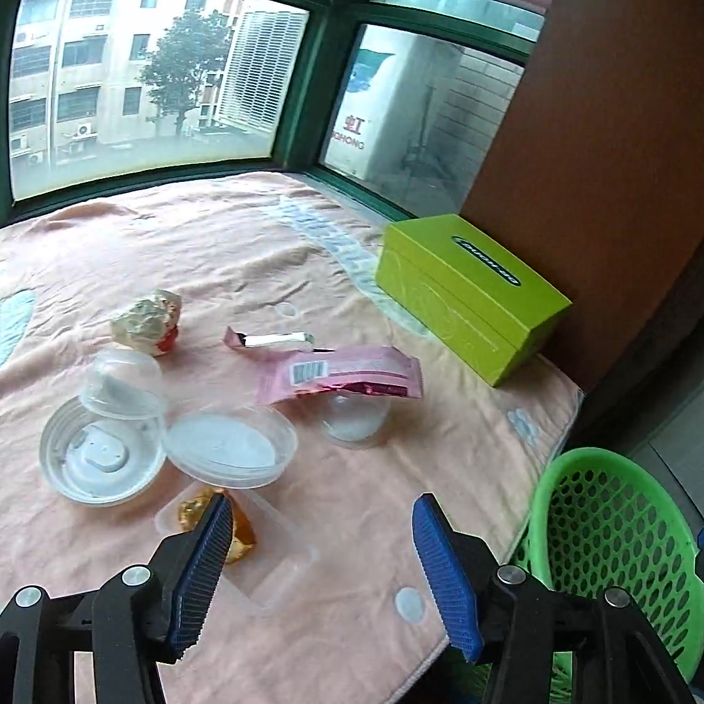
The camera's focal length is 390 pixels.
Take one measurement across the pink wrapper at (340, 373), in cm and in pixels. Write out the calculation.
True size ≈ 13.5 cm
Opposite edges: (259, 377), (420, 370)
Apparent size = √((420 − 259)² + (377 − 370)²) = 161 px
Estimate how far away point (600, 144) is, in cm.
28.7
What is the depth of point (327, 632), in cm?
20.4
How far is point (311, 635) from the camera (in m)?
0.20
